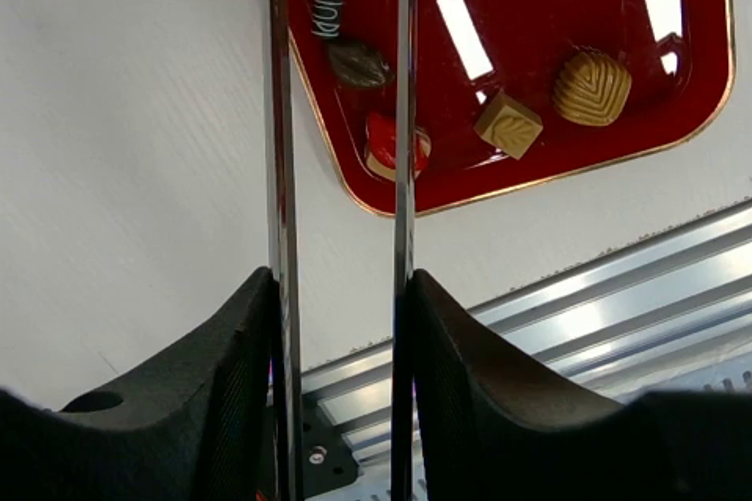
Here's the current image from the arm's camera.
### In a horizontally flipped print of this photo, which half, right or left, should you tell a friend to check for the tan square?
left

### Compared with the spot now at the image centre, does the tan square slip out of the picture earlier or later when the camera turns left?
earlier

